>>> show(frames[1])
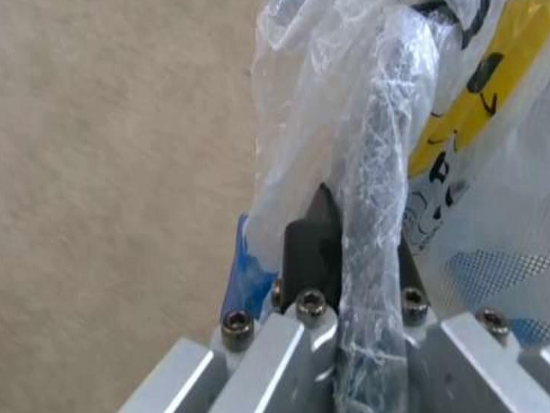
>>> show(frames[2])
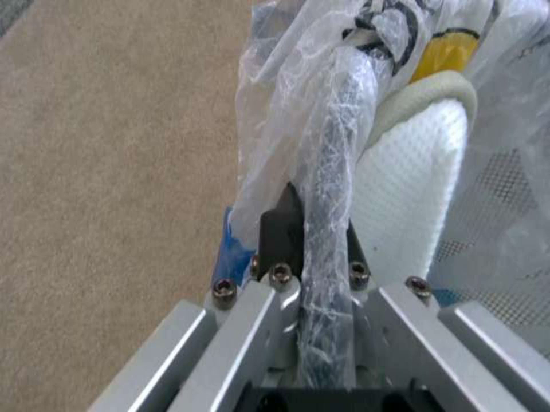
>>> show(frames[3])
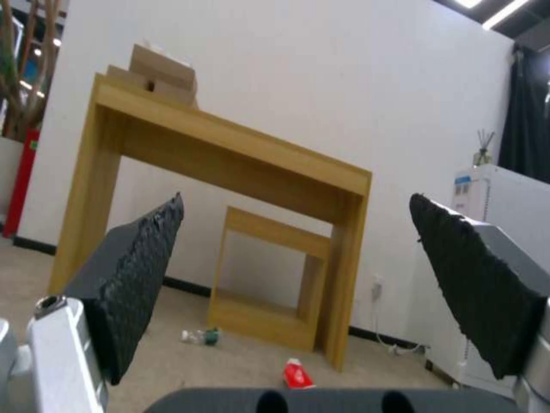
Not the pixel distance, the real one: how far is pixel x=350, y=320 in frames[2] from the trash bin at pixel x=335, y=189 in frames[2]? The distance separating pixel x=350, y=320 in frames[2] and the trash bin at pixel x=335, y=189 in frames[2] is roughly 3.1 centimeters.
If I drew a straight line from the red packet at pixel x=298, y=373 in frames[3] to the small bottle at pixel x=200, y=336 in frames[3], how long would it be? The red packet at pixel x=298, y=373 in frames[3] and the small bottle at pixel x=200, y=336 in frames[3] sit about 42.8 centimeters from each other.
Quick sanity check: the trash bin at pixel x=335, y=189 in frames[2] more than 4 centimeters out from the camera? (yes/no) Yes
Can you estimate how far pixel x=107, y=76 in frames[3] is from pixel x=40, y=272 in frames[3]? The estimated distance from pixel x=107, y=76 in frames[3] to pixel x=40, y=272 in frames[3] is 82.2 centimeters.
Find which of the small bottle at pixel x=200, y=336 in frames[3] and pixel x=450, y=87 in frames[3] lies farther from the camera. Checking the small bottle at pixel x=200, y=336 in frames[3] against pixel x=450, y=87 in frames[3], the farther from the camera turns out to be pixel x=450, y=87 in frames[3].
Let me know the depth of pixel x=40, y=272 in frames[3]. Pixel x=40, y=272 in frames[3] is at a depth of 136.5 centimeters.
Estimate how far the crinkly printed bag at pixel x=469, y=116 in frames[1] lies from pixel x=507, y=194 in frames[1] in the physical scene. distance from pixel x=507, y=194 in frames[1] to the crinkly printed bag at pixel x=469, y=116 in frames[1] is roughly 7.0 centimeters
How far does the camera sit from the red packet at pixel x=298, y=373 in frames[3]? The depth of the red packet at pixel x=298, y=373 in frames[3] is 105.9 centimeters.
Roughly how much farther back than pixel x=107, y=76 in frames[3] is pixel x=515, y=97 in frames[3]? Pixel x=515, y=97 in frames[3] sits deeper in the scene than pixel x=107, y=76 in frames[3], by 101.3 centimeters.
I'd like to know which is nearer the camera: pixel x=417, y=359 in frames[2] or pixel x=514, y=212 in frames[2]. Between pixel x=417, y=359 in frames[2] and pixel x=514, y=212 in frames[2], the one more in the foreground is pixel x=417, y=359 in frames[2].
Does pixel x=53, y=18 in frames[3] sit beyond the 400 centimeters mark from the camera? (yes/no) No
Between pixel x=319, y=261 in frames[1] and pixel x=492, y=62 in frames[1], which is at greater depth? Of pixel x=319, y=261 in frames[1] and pixel x=492, y=62 in frames[1], the one with the larger depth is pixel x=492, y=62 in frames[1].
